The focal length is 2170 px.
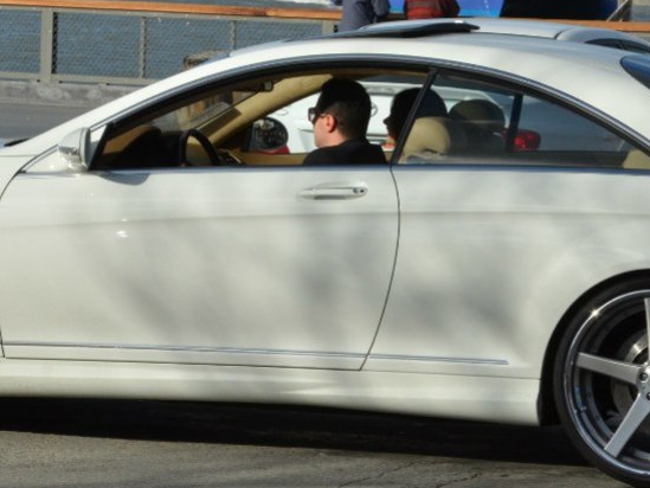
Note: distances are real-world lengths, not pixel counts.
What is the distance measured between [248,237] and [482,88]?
919mm

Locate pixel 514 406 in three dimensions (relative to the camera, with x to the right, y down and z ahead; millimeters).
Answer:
(602, 517, 6889)

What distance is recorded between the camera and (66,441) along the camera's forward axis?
25.3 feet

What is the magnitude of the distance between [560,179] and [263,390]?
1.20 metres

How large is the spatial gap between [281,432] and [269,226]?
3.48 ft

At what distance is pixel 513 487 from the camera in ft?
22.7

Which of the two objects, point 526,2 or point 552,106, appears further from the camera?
point 526,2

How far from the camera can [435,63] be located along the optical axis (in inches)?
284

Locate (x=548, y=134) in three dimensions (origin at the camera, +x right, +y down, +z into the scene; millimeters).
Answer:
(728, -356, 7024)

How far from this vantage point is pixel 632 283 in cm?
673

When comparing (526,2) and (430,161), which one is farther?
(526,2)

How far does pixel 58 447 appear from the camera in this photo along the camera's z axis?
7.58m

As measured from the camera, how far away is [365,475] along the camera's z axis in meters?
7.10

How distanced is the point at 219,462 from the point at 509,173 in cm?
140

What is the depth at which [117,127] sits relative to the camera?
7452mm

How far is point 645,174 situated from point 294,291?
1.21 m

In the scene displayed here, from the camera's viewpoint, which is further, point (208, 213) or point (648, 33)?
point (648, 33)

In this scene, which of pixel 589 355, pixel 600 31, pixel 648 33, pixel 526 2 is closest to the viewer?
pixel 589 355

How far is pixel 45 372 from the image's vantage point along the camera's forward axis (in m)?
7.39

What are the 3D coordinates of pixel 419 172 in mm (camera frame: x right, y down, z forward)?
(309, -234, 7060)

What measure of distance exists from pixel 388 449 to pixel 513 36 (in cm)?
153

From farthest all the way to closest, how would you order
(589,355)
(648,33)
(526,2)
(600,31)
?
(526,2) → (648,33) → (600,31) → (589,355)

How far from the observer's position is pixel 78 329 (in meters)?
7.34
